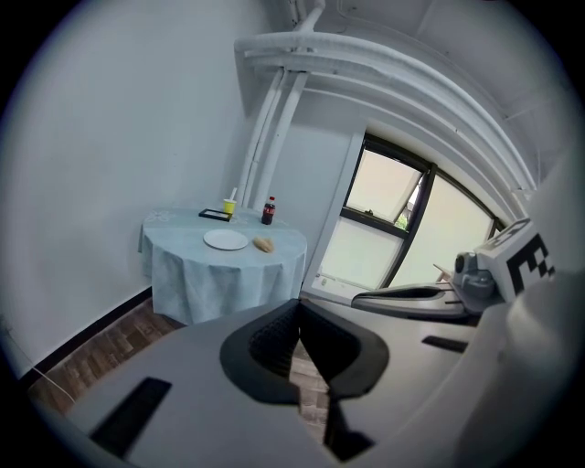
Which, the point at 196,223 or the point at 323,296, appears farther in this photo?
the point at 323,296

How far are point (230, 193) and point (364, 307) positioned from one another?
1491 mm

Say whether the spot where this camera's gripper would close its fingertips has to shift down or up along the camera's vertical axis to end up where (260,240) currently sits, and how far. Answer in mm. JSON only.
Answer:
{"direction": "up", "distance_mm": 31}

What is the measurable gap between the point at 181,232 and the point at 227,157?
1.037 meters

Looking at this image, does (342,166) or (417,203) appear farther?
(417,203)

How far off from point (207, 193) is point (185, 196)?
0.234 metres

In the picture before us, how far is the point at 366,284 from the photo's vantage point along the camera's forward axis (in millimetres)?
1599

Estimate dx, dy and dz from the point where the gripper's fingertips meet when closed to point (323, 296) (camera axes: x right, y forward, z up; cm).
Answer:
(30.6, 127.4, -61.1)

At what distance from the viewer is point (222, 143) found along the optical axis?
0.989 metres

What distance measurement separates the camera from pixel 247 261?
1.253 feet

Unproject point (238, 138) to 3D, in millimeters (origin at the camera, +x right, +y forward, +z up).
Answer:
(-540, 1132, 937)

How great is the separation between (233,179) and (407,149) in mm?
1875

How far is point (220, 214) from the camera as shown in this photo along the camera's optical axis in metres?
0.683

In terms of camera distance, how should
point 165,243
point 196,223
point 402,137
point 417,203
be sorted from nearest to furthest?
point 165,243 → point 196,223 → point 402,137 → point 417,203

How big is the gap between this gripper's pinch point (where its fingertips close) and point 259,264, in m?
0.301

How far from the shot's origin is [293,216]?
124.7cm

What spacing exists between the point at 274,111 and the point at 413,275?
2362 mm

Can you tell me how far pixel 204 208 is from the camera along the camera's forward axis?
716 mm

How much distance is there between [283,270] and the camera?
44.8 cm

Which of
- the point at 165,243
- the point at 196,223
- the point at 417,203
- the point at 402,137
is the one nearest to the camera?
the point at 165,243

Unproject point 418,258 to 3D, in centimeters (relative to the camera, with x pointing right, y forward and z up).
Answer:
(155.7, 137.0, -29.7)

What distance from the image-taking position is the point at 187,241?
36.9cm

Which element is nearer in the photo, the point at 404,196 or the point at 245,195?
the point at 245,195

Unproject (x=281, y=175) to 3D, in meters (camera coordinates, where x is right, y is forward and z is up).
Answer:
(-0.104, 1.167, 0.521)

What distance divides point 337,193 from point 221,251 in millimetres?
1033

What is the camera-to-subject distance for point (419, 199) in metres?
1.225

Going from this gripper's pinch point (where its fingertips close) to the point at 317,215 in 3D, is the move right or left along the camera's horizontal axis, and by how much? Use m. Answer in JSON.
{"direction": "right", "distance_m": 0.205}
